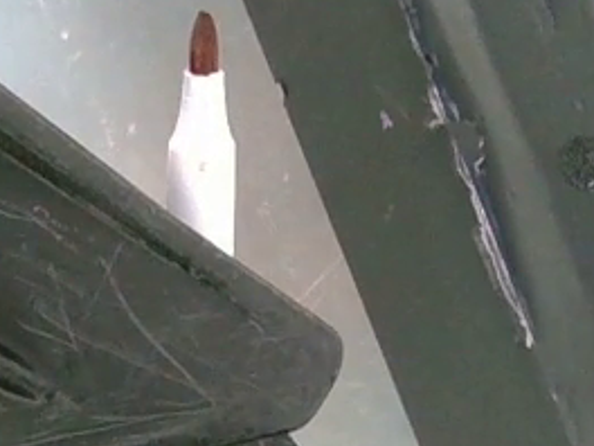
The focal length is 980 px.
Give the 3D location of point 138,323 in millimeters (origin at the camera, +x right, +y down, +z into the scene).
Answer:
(-18, 11, 110)

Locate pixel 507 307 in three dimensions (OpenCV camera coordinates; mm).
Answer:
(67, 28, 322)

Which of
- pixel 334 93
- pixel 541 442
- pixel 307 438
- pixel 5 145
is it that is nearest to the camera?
pixel 5 145

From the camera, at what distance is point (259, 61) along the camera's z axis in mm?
377

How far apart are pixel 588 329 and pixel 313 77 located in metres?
0.13

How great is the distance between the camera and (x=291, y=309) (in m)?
0.12

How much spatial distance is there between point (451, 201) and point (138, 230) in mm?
230

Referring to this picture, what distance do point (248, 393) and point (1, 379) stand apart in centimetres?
3.0

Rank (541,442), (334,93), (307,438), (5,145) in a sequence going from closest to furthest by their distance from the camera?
(5,145) < (541,442) < (334,93) < (307,438)

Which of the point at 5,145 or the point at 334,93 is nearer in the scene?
the point at 5,145

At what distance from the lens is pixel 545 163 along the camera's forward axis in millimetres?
298

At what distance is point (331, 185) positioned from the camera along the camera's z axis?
368mm

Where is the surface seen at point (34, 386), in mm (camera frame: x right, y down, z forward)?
(-29, 18, 105)

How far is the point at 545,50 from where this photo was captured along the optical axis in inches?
11.36

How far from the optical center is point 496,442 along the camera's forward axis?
34.2 centimetres

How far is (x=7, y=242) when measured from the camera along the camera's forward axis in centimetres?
10.3

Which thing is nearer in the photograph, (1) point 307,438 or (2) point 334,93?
(2) point 334,93

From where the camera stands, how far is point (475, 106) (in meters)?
0.31

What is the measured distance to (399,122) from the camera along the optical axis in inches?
13.15

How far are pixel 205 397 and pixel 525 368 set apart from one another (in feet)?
0.75

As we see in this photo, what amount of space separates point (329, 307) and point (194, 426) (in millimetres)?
276
